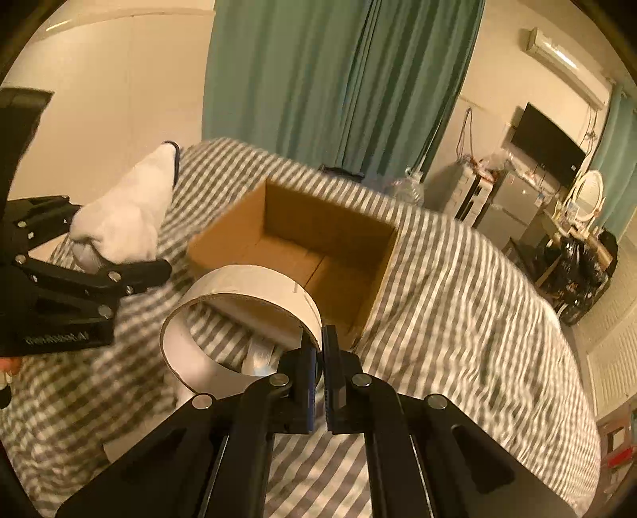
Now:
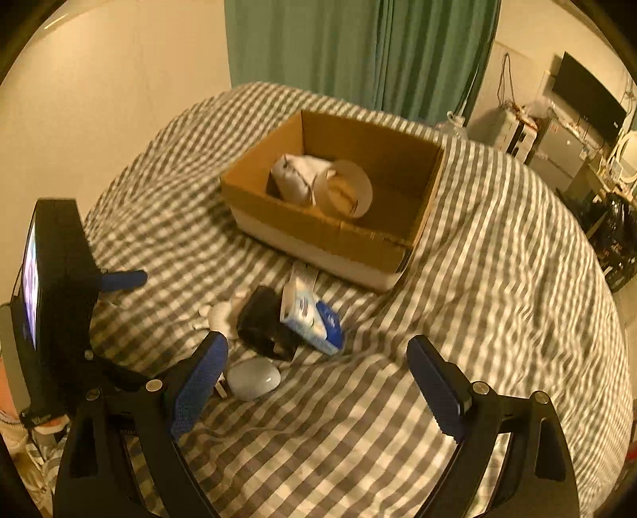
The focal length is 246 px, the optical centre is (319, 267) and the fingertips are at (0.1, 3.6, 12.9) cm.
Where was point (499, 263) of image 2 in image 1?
[445, 333]
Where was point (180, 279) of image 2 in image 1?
[146, 345]
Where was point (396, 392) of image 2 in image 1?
[348, 456]
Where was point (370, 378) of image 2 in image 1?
[325, 445]
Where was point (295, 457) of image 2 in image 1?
[264, 510]
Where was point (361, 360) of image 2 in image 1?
[316, 427]
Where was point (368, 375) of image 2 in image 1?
[322, 442]
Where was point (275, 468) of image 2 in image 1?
out of view
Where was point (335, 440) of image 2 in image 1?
[297, 497]
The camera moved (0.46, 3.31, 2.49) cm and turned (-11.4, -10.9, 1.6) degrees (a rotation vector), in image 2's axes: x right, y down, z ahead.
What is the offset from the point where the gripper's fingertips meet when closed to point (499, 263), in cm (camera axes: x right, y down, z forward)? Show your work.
Same point in image 1: (445, 333)
Lens distortion: too large to triangulate
Depth ≈ 25.2 cm
Right of the camera ≈ 23.0 cm
Down from the camera ≈ -0.5 cm
Offset = (right, down, depth) - fingertips = (23.0, -0.5, 25.2) - (0.1, 3.6, 12.9) = (22.9, -4.1, 12.3) cm
Between the fingers? no
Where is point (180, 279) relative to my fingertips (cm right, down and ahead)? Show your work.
Same point in image 1: (146, 345)
Lens distortion: too large to triangulate
Depth ≈ 24.9 cm
Right of the camera ≈ -15.8 cm
Down from the camera ≈ 1.3 cm
Offset = (right, down, depth) - fingertips = (-15.8, 1.3, 24.9) - (0.1, 3.6, 12.9) = (-15.9, -2.3, 12.0) cm
Between the fingers? no
